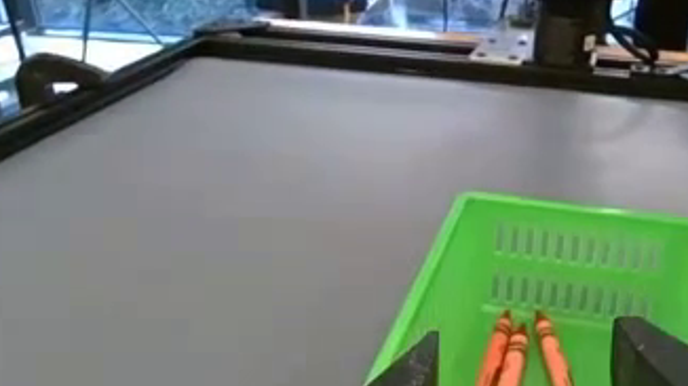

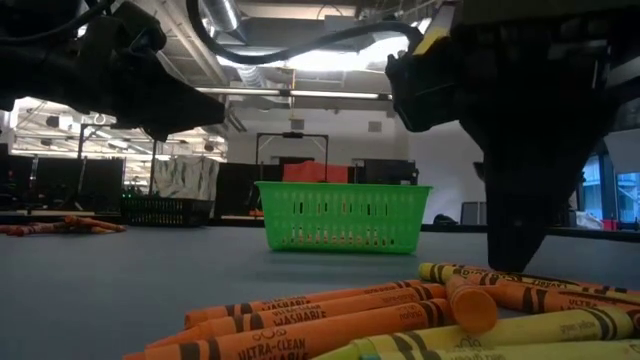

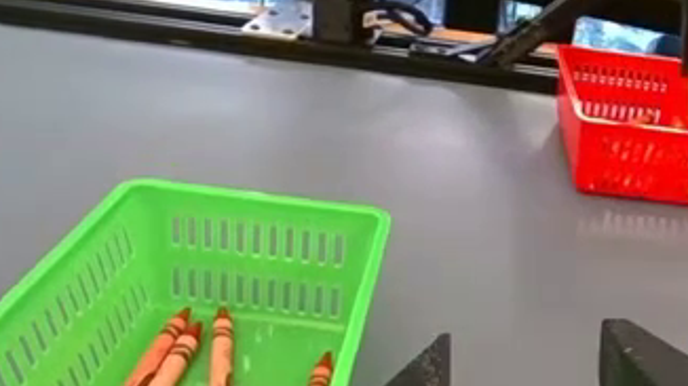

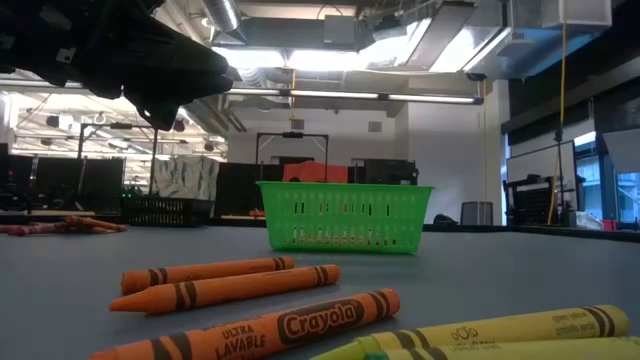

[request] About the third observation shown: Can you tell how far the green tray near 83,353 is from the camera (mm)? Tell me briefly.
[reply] Depth: 263 mm.
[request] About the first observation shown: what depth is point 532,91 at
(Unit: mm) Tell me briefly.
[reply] 605 mm.
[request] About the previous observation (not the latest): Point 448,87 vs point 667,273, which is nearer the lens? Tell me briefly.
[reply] Should be point 667,273.
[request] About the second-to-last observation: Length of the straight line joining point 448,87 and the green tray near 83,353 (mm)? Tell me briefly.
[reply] Best guess: 402 mm.
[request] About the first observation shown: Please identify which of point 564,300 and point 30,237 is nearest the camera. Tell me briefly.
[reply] Looks like point 564,300.
